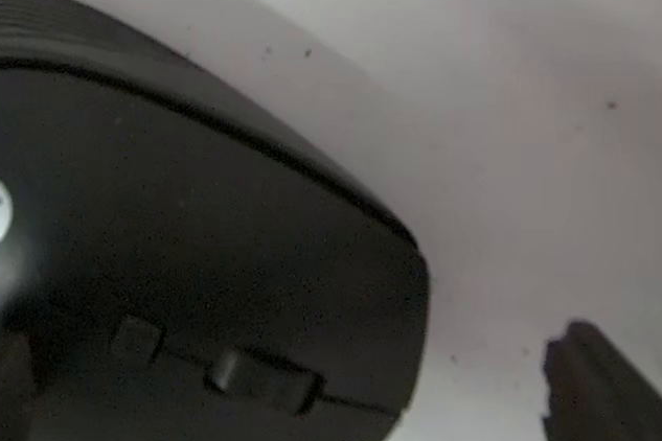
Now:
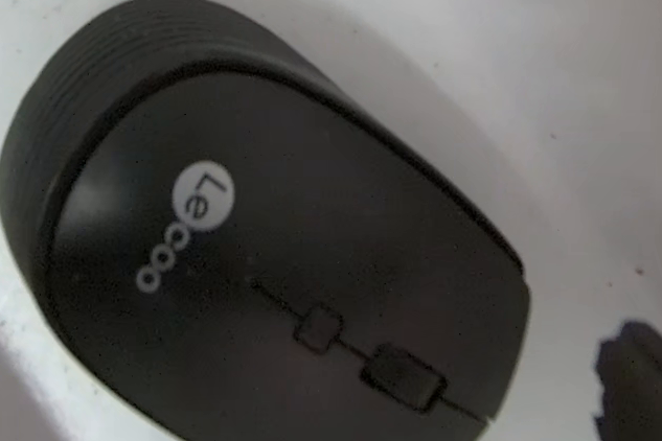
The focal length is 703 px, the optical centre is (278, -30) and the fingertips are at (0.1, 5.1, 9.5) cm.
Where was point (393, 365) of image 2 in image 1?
[245, 369]
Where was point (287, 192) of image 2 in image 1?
[73, 196]
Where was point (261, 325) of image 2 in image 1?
[69, 343]
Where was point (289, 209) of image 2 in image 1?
[78, 214]
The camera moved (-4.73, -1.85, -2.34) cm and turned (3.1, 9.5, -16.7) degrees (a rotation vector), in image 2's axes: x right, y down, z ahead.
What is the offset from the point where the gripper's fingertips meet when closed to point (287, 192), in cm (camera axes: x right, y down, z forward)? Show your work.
Match in image 1: (73, 196)
Lens distortion: small
Corrected for the turn = (73, 196) rotated by (-3.1, -9.5, 16.7) degrees = (-134, 164)
Shift in x = -134 - 287 = -421 px
Pixels from centre = -134 - 278 = -412 px
Depth = (focal length · move right - pixels from centre · move ahead) / shift = (703 · (-4.73) - (-412) · (-2.34)) / (-421) = (-3325.19 - 964.08) / (-421) = -4289.27 / (-421) = 10.2 cm
Right of the camera ≈ 0.1 cm
Down from the camera ≈ 3.0 cm
Offset = (right, down, depth) - fingertips = (0.1, 3.0, 10.2) - (0.1, 5.1, 9.5) = (0.0, -2.1, 0.7) cm
Would closing now pinch that exact spot? no
